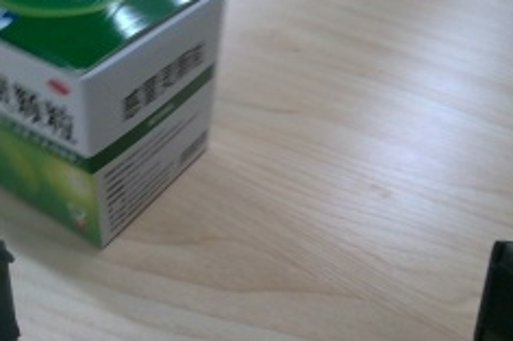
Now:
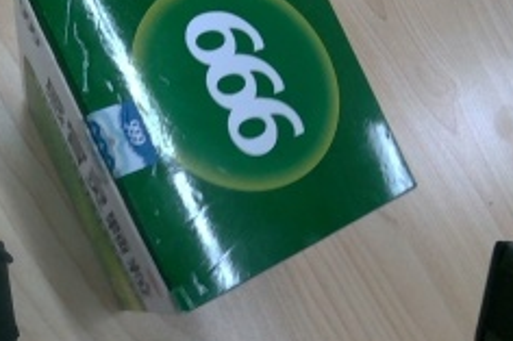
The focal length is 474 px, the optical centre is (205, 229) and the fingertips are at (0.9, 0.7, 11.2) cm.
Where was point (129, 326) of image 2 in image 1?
[113, 257]
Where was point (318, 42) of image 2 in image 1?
out of view
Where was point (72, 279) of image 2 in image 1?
[46, 246]
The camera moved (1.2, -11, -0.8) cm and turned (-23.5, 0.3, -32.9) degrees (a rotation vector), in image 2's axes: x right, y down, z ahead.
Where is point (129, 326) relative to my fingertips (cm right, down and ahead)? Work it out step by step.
In image 1: (113, 257)
Lens distortion: small
With the camera's turn undone = (113, 257) rotated by (23.5, -0.3, 32.9) degrees = (160, 4)
Disparity in y = 4 − 326 = -322 px
Pixels from centre = 4 − 229 = -225 px
Depth = (focal length × move down − pixels from centre × move ahead) / disparity = (474 × (-11) − (-225) × (-0.8)) / (-322) = (-5214 − 180) / (-322) = -5394 / (-322) = 16.8 cm
Right of the camera = (x − centre x) × depth / focal length = (129 − 205) × 16.8 / 474 = -2.7 cm
Down from the camera = (y − centre y) × depth / focal length = (326 − 229) × 16.8 / 474 = 3.4 cm
From the fingertips = (right, down, depth) − fingertips = (-2.7, 3.4, 16.8) − (0.9, 0.7, 11.2) = (-3.6, 2.7, 5.6) cm
Between the fingers? no
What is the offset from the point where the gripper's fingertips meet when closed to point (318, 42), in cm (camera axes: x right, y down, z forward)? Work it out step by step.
In image 1: out of view, so can't triangulate
Depth by eye ≈ 12.0 cm
Right of the camera = (x − centre x) × depth / focal length = (318 − 205) × 12.0 / 474 = 2.9 cm
Down from the camera = (y − centre y) × depth / focal length = (42 − 229) × 12.0 / 474 = -4.7 cm
From the fingertips = (right, down, depth) − fingertips = (2.9, -4.7, 12.0) − (0.9, 0.7, 11.2) = (2.0, -5.4, 0.8) cm
Between the fingers? no
